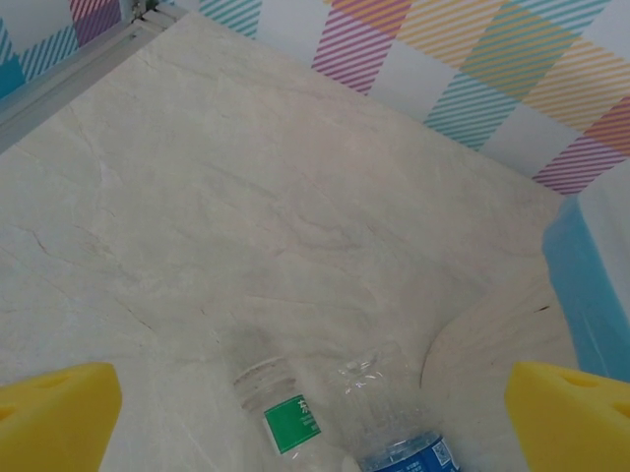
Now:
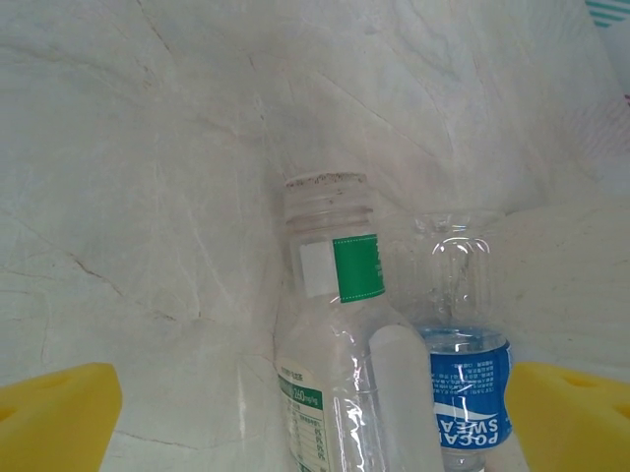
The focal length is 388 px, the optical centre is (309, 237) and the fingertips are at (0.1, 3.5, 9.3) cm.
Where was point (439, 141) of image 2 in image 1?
[359, 296]
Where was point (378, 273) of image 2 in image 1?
[304, 423]
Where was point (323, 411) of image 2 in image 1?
out of view
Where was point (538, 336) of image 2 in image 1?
[464, 426]
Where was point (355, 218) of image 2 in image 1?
[282, 389]
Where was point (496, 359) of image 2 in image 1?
[422, 459]
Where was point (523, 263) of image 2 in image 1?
[445, 367]
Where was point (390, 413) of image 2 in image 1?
out of view
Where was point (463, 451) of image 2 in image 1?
out of view
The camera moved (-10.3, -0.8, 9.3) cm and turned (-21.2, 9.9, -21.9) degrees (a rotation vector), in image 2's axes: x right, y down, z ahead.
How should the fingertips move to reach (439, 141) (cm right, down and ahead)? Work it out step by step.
In image 1: (359, 296)
Lens distortion: small
Corrected for the turn = (359, 296) rotated by (21.2, -9.9, 21.9) degrees = (295, 156)
Shift in x = 295 - 439 = -144 px
Pixels from centre = 295 - 309 = -14 px
Depth = (focal length * move right - pixels from centre * move ahead) / shift = (388 * (-10.3) - (-14) * 9.3) / (-144) = (-3996.4 - (-130.2)) / (-144) = -3866.2 / (-144) = 26.8 cm
Right of the camera = (x - centre x) * depth / focal length = (439 - 309) * 26.8 / 388 = 9.0 cm
Down from the camera = (y - centre y) * depth / focal length = (141 - 237) * 26.8 / 388 = -6.6 cm
Offset = (right, down, depth) - fingertips = (9.0, -6.6, 26.8) - (0.1, 3.5, 9.3) = (8.9, -10.1, 17.5) cm
Between the fingers? no
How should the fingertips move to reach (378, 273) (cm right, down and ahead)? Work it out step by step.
In image 1: (304, 423)
Lens distortion: small
Corrected for the turn = (304, 423) rotated by (21.2, -9.9, 21.9) degrees = (202, 246)
Shift in x = 202 - 378 = -176 px
Pixels from centre = 202 - 309 = -107 px
Depth = (focal length * move right - pixels from centre * move ahead) / shift = (388 * (-10.3) - (-107) * 9.3) / (-176) = (-3996.4 - (-995.1)) / (-176) = -3001.3 / (-176) = 17.1 cm
Right of the camera = (x - centre x) * depth / focal length = (378 - 309) * 17.1 / 388 = 3.0 cm
Down from the camera = (y - centre y) * depth / focal length = (273 - 237) * 17.1 / 388 = 1.6 cm
Offset = (right, down, depth) - fingertips = (3.0, 1.6, 17.1) - (0.1, 3.5, 9.3) = (2.9, -1.9, 7.8) cm
Between the fingers? no
